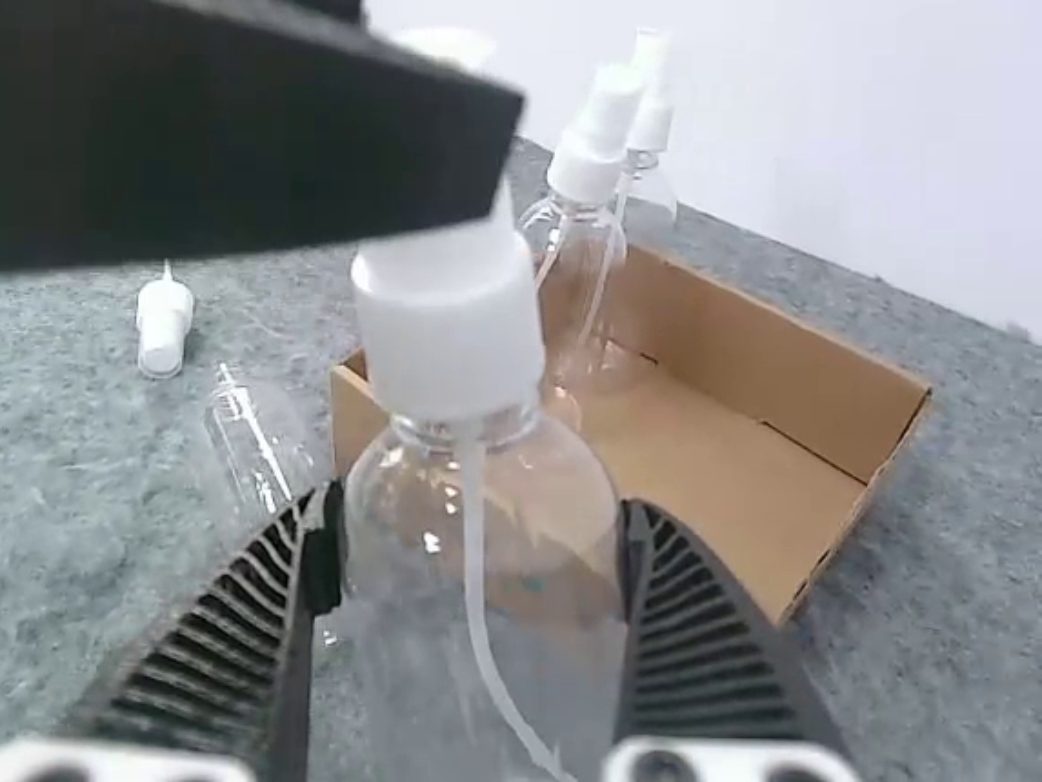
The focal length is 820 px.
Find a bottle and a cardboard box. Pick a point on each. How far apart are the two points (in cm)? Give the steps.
Bottle: pixel (482, 591), depth ≈ 11.7 cm
Cardboard box: pixel (741, 419), depth ≈ 34.9 cm
Difference in the image plane ≈ 11.1 cm
Depth difference = 34.9 − 11.7 = 23.2 cm
Total distance = √(difference in the image plane² + depth difference²) = √(11.1² + 23.2²) = 25.7 cm
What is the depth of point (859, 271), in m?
0.458
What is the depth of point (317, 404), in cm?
33.4
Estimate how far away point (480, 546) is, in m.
0.115
